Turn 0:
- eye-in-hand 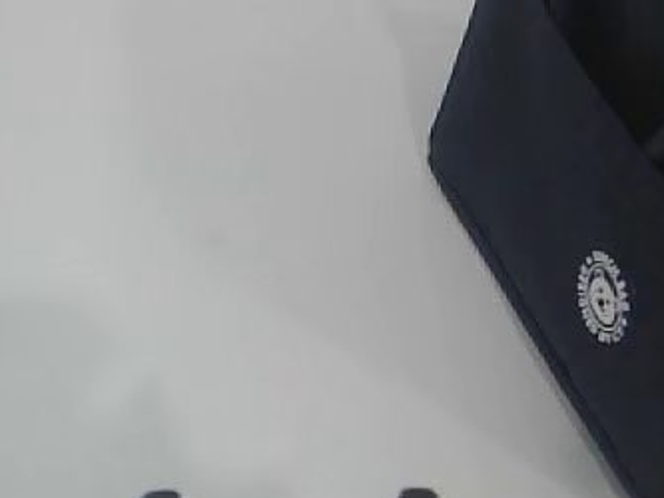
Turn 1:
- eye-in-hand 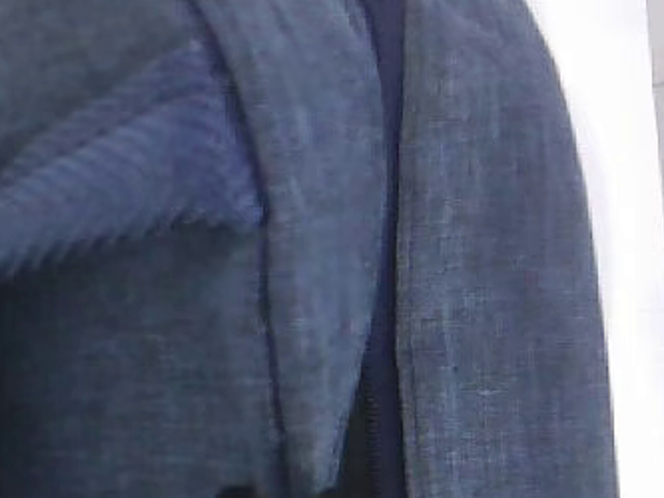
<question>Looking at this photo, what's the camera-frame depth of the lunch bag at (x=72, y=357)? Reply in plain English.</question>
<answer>Relative to the camera, the lunch bag at (x=72, y=357) sits at a depth of 0.114 m.</answer>
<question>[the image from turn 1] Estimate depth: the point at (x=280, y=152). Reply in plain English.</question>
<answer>The distance from the camera to the point at (x=280, y=152) is 0.104 m.</answer>
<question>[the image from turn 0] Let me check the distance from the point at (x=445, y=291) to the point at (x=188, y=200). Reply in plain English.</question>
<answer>The distance separating the point at (x=445, y=291) and the point at (x=188, y=200) is roughly 0.120 m.</answer>
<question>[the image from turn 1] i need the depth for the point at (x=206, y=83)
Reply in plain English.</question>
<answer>From where the picture was taken, the point at (x=206, y=83) is about 0.104 m away.</answer>
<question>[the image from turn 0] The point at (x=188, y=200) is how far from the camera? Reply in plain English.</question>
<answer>Looking through the camera, the point at (x=188, y=200) is about 0.433 m away.</answer>
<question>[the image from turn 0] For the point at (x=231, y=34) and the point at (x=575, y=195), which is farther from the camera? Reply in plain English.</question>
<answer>In terms of distance to the camera, between the point at (x=231, y=34) and the point at (x=575, y=195) the larger belongs to the point at (x=231, y=34).</answer>
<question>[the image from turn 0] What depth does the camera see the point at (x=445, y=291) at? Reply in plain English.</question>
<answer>From the lens, the point at (x=445, y=291) is about 0.411 m away.</answer>
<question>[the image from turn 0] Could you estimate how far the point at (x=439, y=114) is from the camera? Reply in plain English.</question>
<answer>The distance from the camera to the point at (x=439, y=114) is 0.430 m.</answer>
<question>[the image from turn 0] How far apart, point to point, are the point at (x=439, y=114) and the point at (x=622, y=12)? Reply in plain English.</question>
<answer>The segment joining the point at (x=439, y=114) and the point at (x=622, y=12) has a length of 0.136 m.</answer>
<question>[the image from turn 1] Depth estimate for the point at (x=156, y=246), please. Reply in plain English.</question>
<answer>The point at (x=156, y=246) has a depth from the camera of 0.108 m.</answer>
